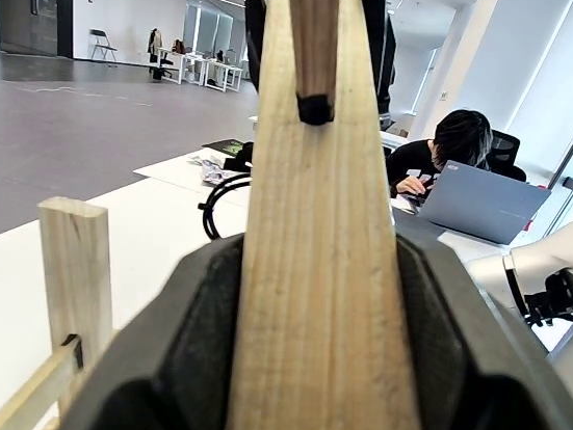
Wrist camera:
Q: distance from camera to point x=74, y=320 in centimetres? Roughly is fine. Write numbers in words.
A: Twenty-two centimetres.
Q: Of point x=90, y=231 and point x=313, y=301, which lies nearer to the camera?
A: Point x=313, y=301.
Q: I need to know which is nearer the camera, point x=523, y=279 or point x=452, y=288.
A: Point x=452, y=288.
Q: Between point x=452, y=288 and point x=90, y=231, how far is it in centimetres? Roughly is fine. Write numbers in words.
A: Twenty-two centimetres.
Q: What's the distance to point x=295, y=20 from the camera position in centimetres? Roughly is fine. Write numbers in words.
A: Seven centimetres.
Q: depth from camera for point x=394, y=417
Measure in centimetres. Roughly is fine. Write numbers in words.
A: Seven centimetres.
